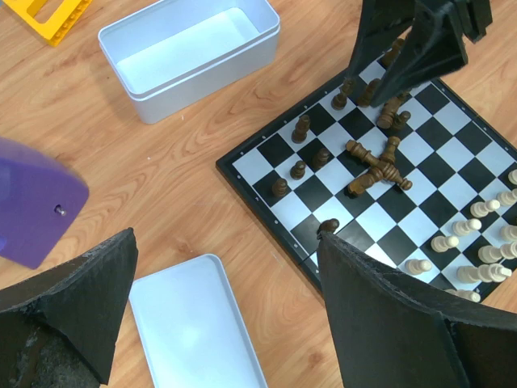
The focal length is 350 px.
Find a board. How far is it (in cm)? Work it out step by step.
Pixel: (458, 159)
Opposite edges: (308, 95), (486, 295)
Size in pixels = √((486 - 308)² + (295 - 95)²) = 268 px
Physical size ≈ 28.2 cm
Distance = focal length · physical size / size in pixels = 350 · 28.2 / 268 = 36.8 cm
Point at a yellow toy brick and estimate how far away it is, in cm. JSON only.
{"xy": [53, 28], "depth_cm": 43.8}
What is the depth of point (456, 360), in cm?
6.1
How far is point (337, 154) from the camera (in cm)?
39.0
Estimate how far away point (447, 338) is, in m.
0.06
